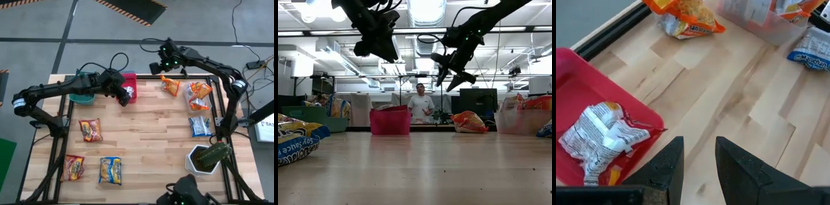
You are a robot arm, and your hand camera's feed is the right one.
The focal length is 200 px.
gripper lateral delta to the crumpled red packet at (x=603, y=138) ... left 0.099 meters
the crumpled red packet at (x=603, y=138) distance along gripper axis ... 0.104 meters
